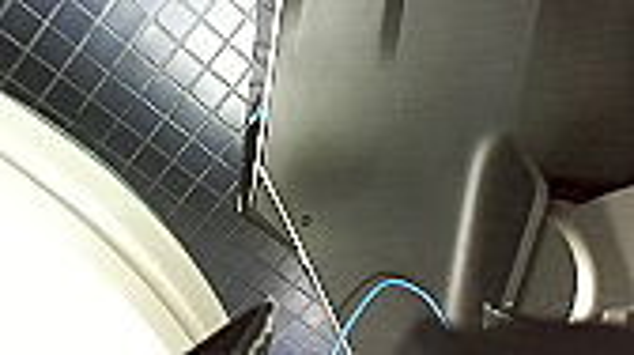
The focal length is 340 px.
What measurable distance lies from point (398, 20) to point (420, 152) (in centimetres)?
11.2

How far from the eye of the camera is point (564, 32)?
0.32m

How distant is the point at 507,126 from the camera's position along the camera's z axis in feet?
0.99

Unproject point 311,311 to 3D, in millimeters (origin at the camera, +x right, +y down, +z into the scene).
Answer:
(-3, 249, 675)

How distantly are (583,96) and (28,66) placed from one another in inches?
29.54

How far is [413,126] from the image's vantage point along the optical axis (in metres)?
0.29

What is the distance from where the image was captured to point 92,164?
0.18m

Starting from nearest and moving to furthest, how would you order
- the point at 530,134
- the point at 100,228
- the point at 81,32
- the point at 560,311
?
the point at 100,228, the point at 560,311, the point at 530,134, the point at 81,32

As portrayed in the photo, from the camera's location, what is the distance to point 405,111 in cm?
29.1

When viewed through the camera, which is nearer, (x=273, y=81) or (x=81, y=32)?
(x=273, y=81)

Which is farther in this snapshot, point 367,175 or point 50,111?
point 50,111

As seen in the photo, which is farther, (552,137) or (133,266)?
(552,137)

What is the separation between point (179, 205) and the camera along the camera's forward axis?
23.72 inches

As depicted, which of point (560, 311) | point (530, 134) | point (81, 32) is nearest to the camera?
point (560, 311)

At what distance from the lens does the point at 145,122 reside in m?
0.56

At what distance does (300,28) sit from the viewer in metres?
0.27

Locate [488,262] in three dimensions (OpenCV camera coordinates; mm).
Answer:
(155, 66, 296)

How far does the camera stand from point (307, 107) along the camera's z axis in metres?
0.28

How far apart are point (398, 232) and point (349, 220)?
0.154 feet

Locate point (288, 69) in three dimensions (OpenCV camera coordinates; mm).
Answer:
(-19, -94, 272)

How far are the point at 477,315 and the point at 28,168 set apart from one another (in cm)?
33.8

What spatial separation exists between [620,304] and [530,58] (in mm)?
223

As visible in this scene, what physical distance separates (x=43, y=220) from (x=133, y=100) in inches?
18.17
